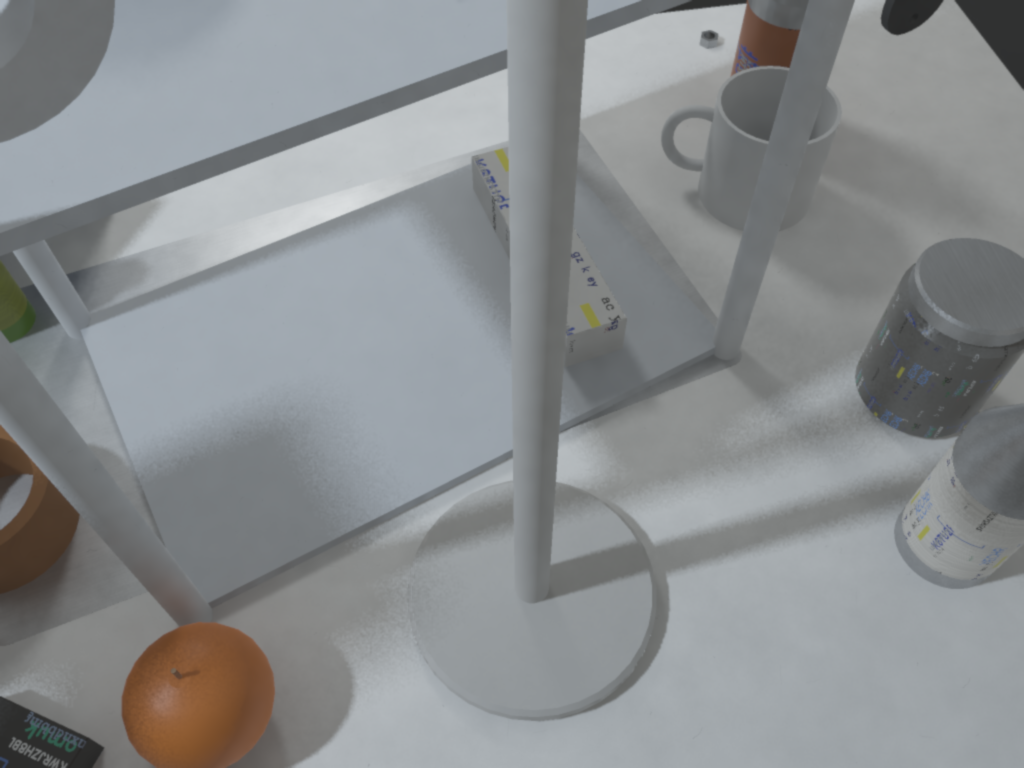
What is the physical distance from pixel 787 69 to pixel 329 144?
0.381 meters

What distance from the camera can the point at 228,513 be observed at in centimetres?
58.0

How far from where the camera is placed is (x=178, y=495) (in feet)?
1.928

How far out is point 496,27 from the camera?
1.187 feet

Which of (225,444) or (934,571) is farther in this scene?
(225,444)

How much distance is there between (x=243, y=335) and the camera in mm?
661

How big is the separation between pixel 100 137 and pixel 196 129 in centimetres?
3.4

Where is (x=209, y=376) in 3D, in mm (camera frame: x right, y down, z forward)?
(-212, -5, 641)

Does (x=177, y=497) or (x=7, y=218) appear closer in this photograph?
(x=7, y=218)

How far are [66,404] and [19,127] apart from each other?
0.529 meters

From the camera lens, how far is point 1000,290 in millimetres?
541

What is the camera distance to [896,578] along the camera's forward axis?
0.561 meters

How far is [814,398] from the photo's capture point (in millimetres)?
637

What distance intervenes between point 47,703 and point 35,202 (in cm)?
34.1

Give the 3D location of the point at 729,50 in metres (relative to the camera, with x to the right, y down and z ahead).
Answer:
(0.205, -0.314, 0.860)

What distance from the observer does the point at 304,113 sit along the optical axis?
1.093ft

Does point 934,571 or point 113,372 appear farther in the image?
point 113,372

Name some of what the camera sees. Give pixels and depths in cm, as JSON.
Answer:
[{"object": "jar", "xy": [945, 338], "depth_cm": 54.1}]
